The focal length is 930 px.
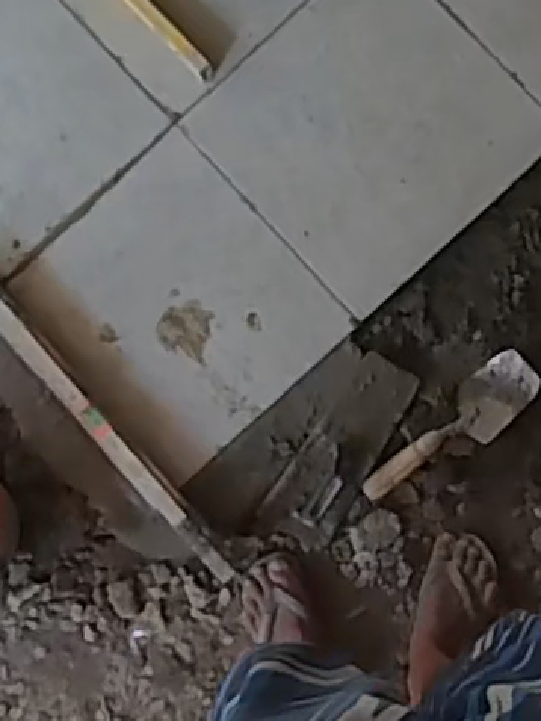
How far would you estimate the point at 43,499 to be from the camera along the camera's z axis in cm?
140.9

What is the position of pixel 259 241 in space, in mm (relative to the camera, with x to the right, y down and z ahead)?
(-16, -175, 1349)

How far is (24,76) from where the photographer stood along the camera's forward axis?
1396 millimetres

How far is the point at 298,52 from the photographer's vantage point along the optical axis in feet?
4.409

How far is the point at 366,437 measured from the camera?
4.408 ft

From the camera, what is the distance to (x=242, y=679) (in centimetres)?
88.8

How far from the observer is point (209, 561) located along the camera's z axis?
1.302 m

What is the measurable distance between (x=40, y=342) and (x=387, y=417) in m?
0.510

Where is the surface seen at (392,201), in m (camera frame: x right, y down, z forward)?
(0.178, -0.231, 1.336)

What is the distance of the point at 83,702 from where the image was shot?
1441 millimetres

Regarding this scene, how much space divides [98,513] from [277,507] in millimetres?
267

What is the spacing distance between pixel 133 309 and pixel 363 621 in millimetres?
574

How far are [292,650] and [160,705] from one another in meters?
0.548

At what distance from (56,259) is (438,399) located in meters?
0.598

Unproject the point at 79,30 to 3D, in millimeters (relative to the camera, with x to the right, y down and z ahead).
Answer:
(-282, -489, 1375)

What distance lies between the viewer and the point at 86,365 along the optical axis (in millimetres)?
1349

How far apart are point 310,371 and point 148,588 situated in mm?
409

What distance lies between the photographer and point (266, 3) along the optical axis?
1.343 meters
